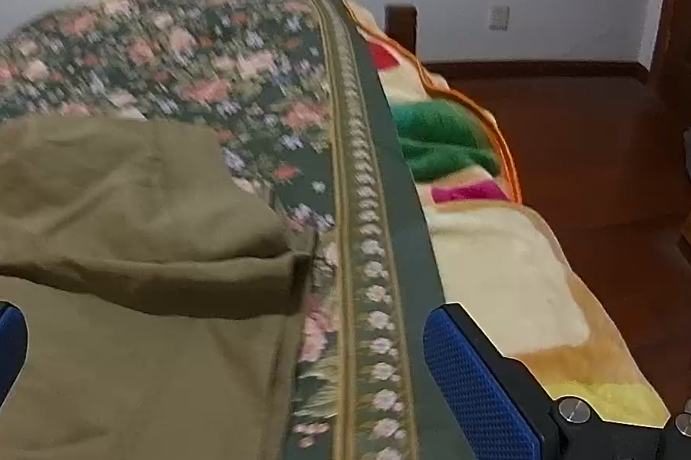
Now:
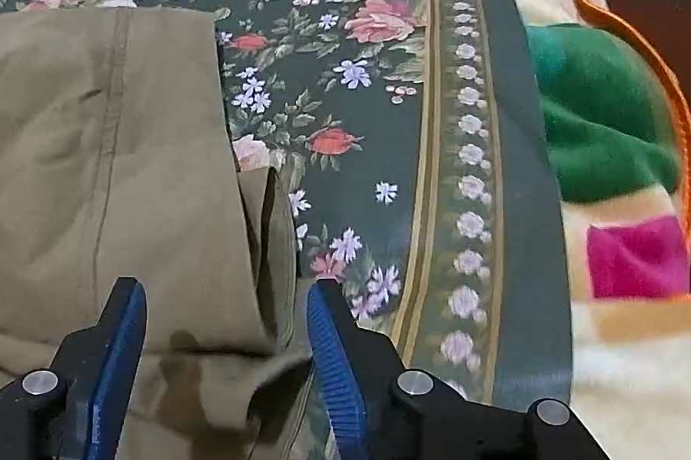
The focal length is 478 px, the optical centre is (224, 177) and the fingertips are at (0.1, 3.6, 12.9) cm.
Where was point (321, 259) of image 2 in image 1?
[292, 220]
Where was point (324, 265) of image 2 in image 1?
[292, 222]
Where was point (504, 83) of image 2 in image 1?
[378, 134]
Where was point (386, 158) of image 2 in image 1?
[316, 174]
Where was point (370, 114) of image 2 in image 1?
[304, 159]
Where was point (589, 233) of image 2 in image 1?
[433, 189]
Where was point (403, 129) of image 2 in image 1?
[323, 162]
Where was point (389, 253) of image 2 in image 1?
[324, 209]
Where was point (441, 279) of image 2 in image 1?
[354, 211]
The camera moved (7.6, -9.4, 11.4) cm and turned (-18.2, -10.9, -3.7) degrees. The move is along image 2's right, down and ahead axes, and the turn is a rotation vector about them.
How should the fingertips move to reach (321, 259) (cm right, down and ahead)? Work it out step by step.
Match in image 1: (292, 220)
Lens distortion: small
Without the rotation = (292, 220) rotated by (18.2, 10.9, 3.7) degrees = (394, 72)
Parallax in y = 72 - 259 = -187 px
Pixels from centre = 72 - 177 = -105 px
Depth = (focal length * move down - pixels from centre * move ahead) / parallax = (478 * (-9.4) - (-105) * 11.4) / (-187) = (-4493.2 - (-1197)) / (-187) = -3296.2 / (-187) = 17.6 cm
Right of the camera ~ 3.7 cm
Down from the camera ~ 3.1 cm
From the fingertips = (right, down, depth) - fingertips = (3.7, 3.1, 17.6) - (0.1, 3.6, 12.9) = (3.6, -0.5, 4.7) cm
Between the fingers? no
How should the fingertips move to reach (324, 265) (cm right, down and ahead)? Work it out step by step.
Match in image 1: (292, 222)
Lens distortion: small
Without the rotation = (292, 222) rotated by (18.2, 10.9, 3.7) degrees = (393, 74)
Parallax in y = 74 - 265 = -191 px
Pixels from centre = 74 - 177 = -103 px
Depth = (focal length * move down - pixels from centre * move ahead) / parallax = (478 * (-9.4) - (-103) * 11.4) / (-191) = (-4493.2 - (-1174.2)) / (-191) = -3319 / (-191) = 17.4 cm
Right of the camera ~ 3.8 cm
Down from the camera ~ 3.3 cm
From the fingertips = (right, down, depth) - fingertips = (3.8, 3.3, 17.4) - (0.1, 3.6, 12.9) = (3.7, -0.3, 4.5) cm
Between the fingers? no
